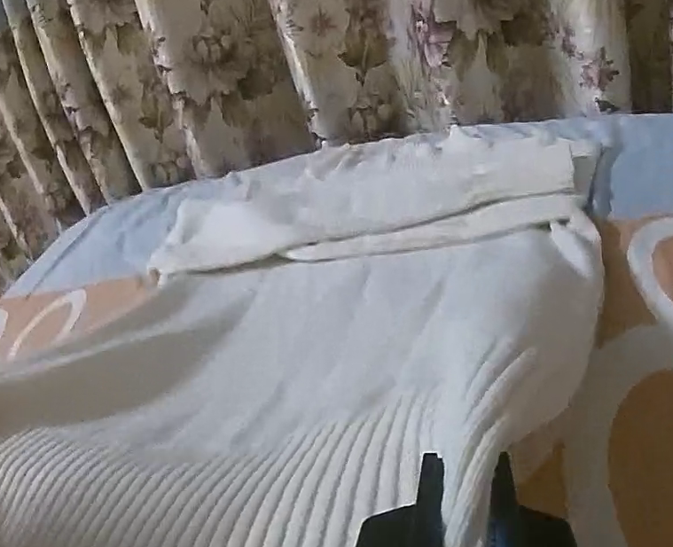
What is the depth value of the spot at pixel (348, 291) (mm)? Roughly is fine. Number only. 336
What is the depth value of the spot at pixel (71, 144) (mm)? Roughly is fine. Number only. 986
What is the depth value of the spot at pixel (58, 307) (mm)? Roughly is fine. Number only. 568
